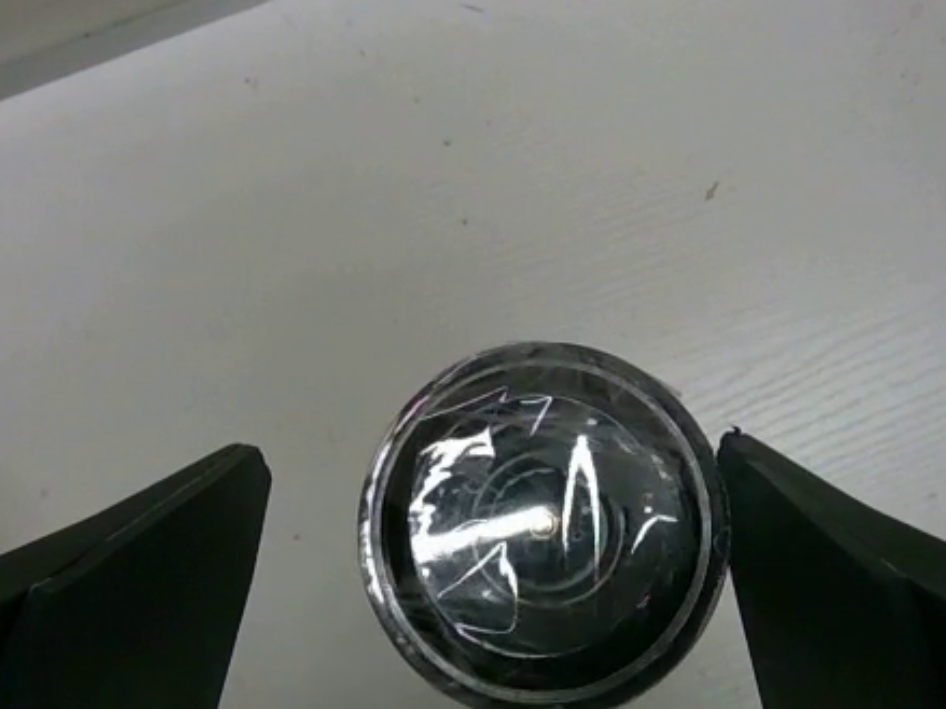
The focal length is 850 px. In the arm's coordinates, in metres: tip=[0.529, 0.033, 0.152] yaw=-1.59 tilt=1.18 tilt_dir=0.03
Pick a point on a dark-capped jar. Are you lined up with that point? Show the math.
Dark-capped jar: pixel (539, 473)
Where the gripper would land, going straight down: (488, 460)
Error right in the picture ≈ 0.010 m
Error up in the picture ≈ -0.004 m
Picture right, in the arm's axes = (cos(yaw), sin(yaw)) = (cos(-1.59), sin(-1.59)) = (-0.019, -1.000)
Picture up, in the arm's axes = (-sin(yaw), cos(yaw)) = (1.000, -0.019)
Move = error right × picture right + error up × picture up = 0.010 × (-0.019, -1.000) + (-0.004) × (1.000, -0.019) = (-0.004, -0.010) m
Goal = tip + move = (0.529, 0.033) + (-0.004, -0.010) = (0.525, 0.023) m
Length of the move = √((-0.004)² + (-0.010)²) = 0.011 m
Lined up (within 0.02 m)? 0.011 < 0.02, so yes
